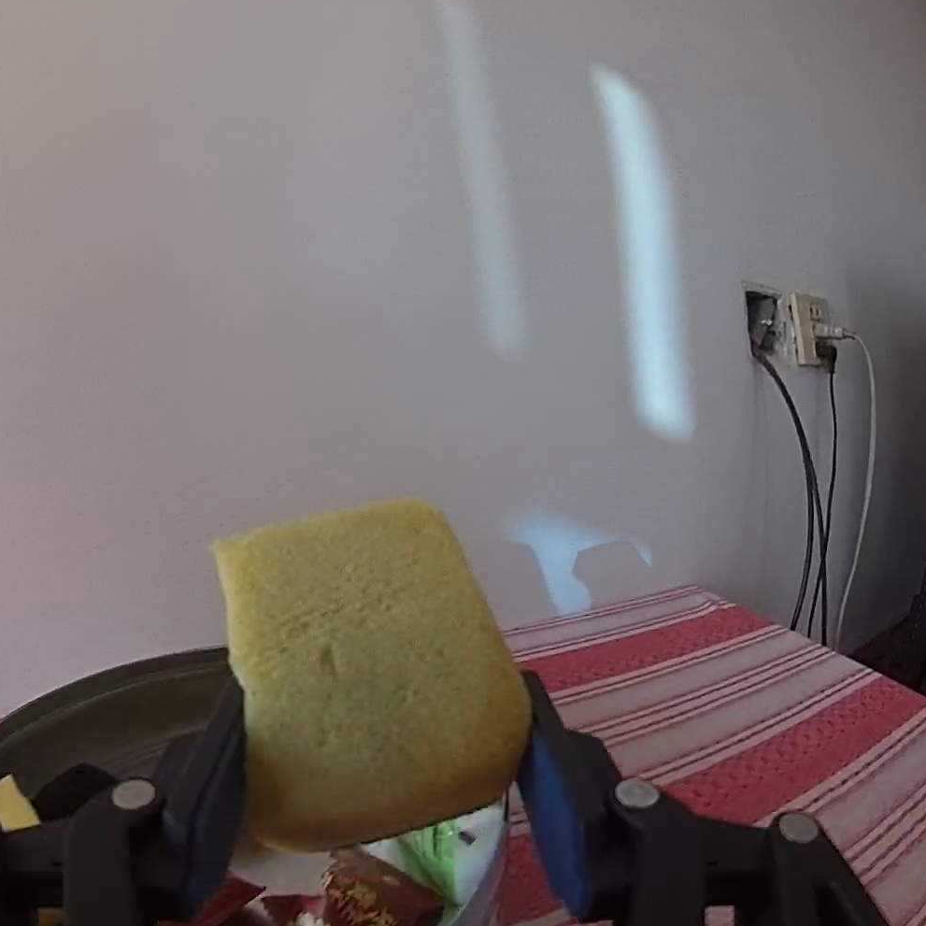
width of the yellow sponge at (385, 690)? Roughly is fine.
5 centimeters
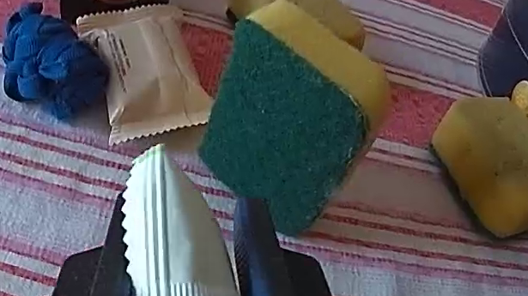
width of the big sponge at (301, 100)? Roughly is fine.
5 centimeters
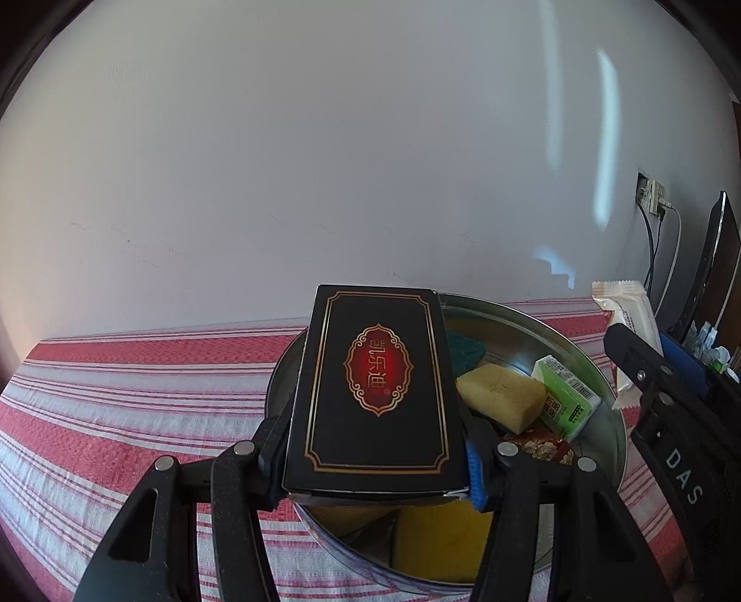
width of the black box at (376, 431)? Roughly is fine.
5 centimeters
